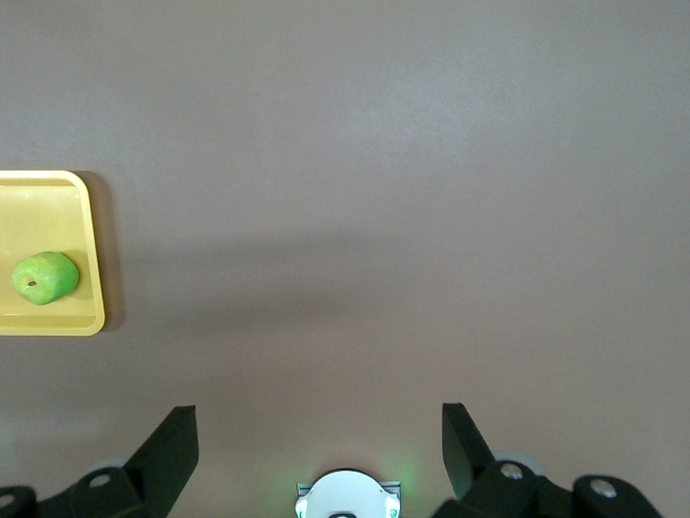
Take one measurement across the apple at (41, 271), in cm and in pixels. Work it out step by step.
Physical span ~ 7.3 cm
Edges: (33, 254), (55, 299)
Apparent span = sqrt((55 - 33)**2 + (299 - 254)**2) = 50 px
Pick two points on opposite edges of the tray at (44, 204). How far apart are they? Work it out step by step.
Physical span ~ 26.9 cm
Edges: (52, 171), (52, 335)
Apparent span = 335 - 171 = 164 px
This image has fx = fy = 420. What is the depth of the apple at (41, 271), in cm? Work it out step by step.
Depth = focal length * physical span / apparent span = 420 * 7.3 / 50 = 61.3 cm
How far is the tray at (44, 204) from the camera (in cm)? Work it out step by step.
Depth = focal length * physical span / apparent span = 420 * 26.9 / 164 = 68.9 cm
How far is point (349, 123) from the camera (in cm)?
61.3
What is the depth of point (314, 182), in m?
0.635
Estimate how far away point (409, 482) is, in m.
0.752
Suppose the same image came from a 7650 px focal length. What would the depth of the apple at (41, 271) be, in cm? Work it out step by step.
Depth = focal length * physical span / apparent span = 7650 * 7.3 / 50 = 1116.9 cm
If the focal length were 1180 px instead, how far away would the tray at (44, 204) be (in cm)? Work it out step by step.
Depth = focal length * physical span / apparent span = 1180 * 26.9 / 164 = 193.5 cm
